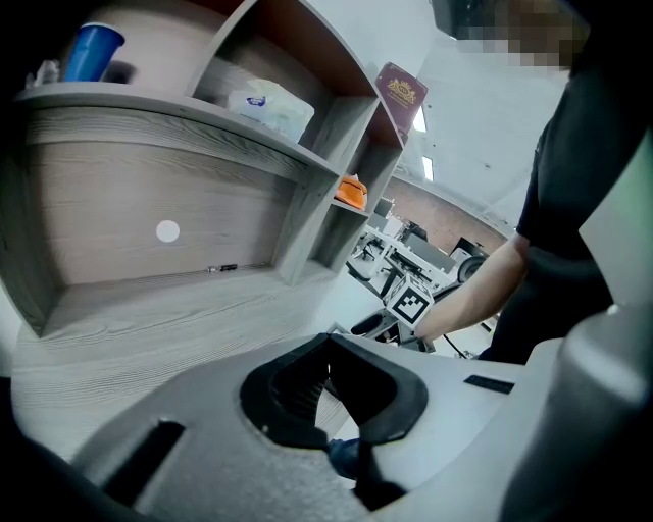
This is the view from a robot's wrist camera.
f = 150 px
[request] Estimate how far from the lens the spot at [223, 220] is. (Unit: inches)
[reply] 12.9 inches.
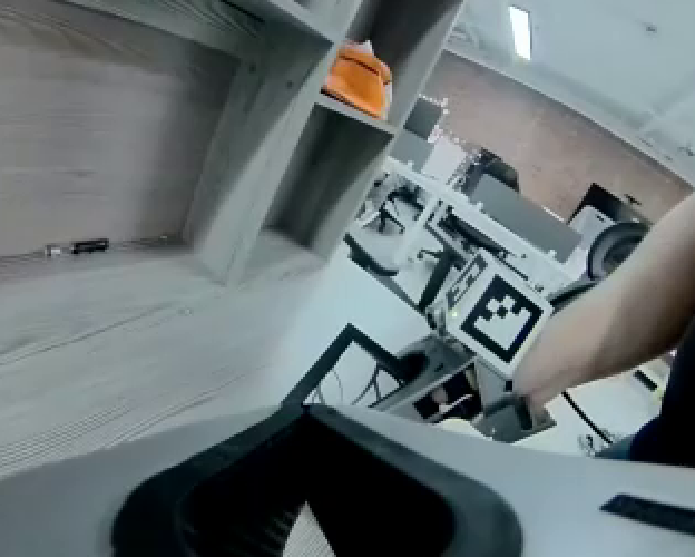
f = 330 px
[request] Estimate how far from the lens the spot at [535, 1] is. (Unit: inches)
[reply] 106.7 inches.
